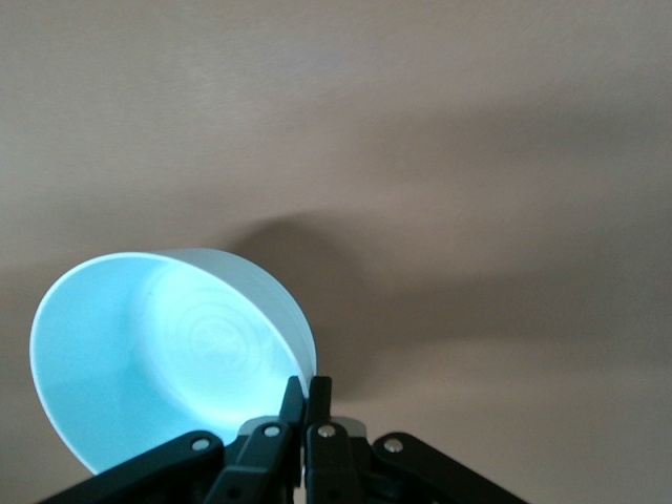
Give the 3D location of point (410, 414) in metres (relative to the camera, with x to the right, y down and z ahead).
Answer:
(0.043, 0.098, 0.247)

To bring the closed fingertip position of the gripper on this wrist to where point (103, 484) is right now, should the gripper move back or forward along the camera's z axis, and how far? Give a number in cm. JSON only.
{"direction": "back", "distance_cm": 6.9}

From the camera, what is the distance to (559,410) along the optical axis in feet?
0.758

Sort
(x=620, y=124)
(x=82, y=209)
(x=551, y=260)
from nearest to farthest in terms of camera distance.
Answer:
(x=620, y=124) → (x=551, y=260) → (x=82, y=209)

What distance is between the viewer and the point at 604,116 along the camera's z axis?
0.177 m

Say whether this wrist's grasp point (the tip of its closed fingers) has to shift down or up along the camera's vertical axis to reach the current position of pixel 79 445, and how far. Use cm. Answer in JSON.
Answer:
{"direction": "down", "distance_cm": 1.9}

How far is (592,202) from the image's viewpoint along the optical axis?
7.45 inches

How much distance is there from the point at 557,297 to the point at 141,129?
0.232m

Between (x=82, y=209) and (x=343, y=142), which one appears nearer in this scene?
(x=343, y=142)

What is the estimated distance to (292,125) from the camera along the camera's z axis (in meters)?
0.198

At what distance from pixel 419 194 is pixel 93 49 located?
0.578ft

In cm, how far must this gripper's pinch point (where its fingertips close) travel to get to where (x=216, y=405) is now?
6.6

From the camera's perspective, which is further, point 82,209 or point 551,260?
point 82,209

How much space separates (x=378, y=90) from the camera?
0.188 meters

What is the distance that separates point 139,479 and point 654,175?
227mm

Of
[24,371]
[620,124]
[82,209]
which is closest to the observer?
[620,124]

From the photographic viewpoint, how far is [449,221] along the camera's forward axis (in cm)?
20.2

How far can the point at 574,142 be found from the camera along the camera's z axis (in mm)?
182

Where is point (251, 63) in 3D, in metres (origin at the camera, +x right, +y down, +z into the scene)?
(-0.041, -0.090, 0.191)

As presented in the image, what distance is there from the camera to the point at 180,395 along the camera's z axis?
20.3 centimetres

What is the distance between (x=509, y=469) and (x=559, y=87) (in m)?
0.221

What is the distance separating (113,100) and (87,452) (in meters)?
0.166

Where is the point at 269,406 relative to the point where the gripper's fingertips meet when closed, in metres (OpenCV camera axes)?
(-0.023, 0.016, 0.036)

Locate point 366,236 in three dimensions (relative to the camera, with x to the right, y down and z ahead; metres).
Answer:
(0.015, -0.009, 0.212)

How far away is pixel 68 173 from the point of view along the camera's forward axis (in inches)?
8.81

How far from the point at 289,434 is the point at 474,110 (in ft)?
0.509

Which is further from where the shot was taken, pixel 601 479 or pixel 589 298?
pixel 601 479
